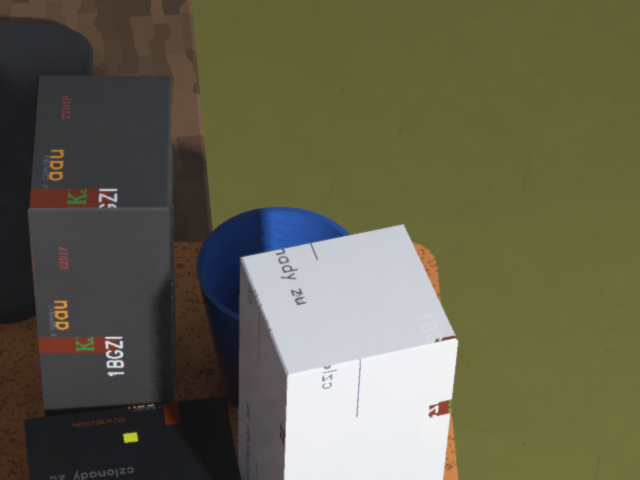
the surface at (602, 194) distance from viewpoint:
89 inches.
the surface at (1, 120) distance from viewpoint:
50 inches.
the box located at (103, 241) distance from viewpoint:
39 inches.
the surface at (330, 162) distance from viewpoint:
90 inches.
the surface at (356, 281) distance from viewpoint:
37 inches.
